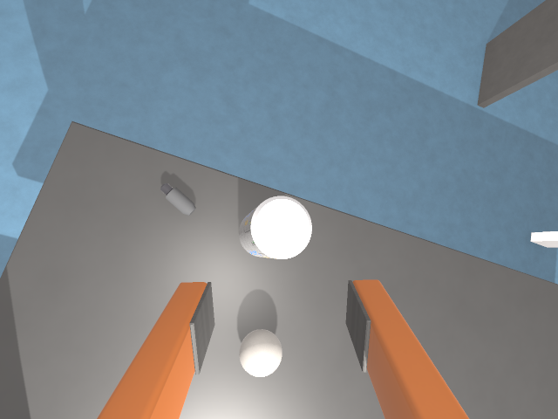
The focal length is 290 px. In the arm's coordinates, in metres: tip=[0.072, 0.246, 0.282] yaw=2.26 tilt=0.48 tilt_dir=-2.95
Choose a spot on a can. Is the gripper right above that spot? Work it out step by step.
Can: at (276, 229)
Spot straight below the gripper: (229, 267)
Gap right in the picture ≈ 0.039 m
Gap up in the picture ≈ 0.043 m
Picture right, in the arm's axes = (cos(yaw), sin(yaw)) = (cos(2.26), sin(2.26)) = (-0.636, 0.772)
Picture up, in the arm's axes = (-sin(yaw), cos(yaw)) = (-0.772, -0.636)
Move = gap right * picture right + gap up * picture up = 0.039 * (-0.636, 0.772) + 0.043 * (-0.772, -0.636) = (-0.058, 0.003) m
Target = tip + move = (0.072, 0.246) + (-0.058, 0.003) = (0.014, 0.249) m
Distance to move = sqrt((-0.058)^2 + 0.003^2) = 0.058 m
Lined up (within 0.02 m)? 0.058 >= 0.02, so no
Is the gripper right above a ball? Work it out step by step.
Ball: at (260, 353)
Spot straight below the gripper: (229, 267)
Gap right in the picture ≈ 0.034 m
Gap up in the picture ≈ -0.098 m
Picture right, in the arm's axes = (cos(yaw), sin(yaw)) = (cos(2.26), sin(2.26)) = (-0.636, 0.772)
Picture up, in the arm's axes = (-sin(yaw), cos(yaw)) = (-0.772, -0.636)
Move = gap right * picture right + gap up * picture up = 0.034 * (-0.636, 0.772) + (-0.098) * (-0.772, -0.636) = (0.054, 0.089) m
Target = tip + move = (0.072, 0.246) + (0.054, 0.089) = (0.126, 0.335) m
Distance to move = sqrt(0.054^2 + 0.089^2) = 0.104 m
Lined up (within 0.02 m)? 0.104 >= 0.02, so no
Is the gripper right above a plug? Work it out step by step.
Plug: at (178, 199)
Spot straight below the gripper: (229, 267)
Gap right in the picture ≈ -0.067 m
Gap up in the picture ≈ 0.089 m
Picture right, in the arm's axes = (cos(yaw), sin(yaw)) = (cos(2.26), sin(2.26)) = (-0.636, 0.772)
Picture up, in the arm's axes = (-sin(yaw), cos(yaw)) = (-0.772, -0.636)
Move = gap right * picture right + gap up * picture up = -0.067 * (-0.636, 0.772) + 0.089 * (-0.772, -0.636) = (-0.026, -0.108) m
Target = tip + move = (0.072, 0.246) + (-0.026, -0.108) = (0.046, 0.138) m
Distance to move = sqrt((-0.026)^2 + (-0.108)^2) = 0.111 m
Lined up (within 0.02 m)? 0.111 >= 0.02, so no
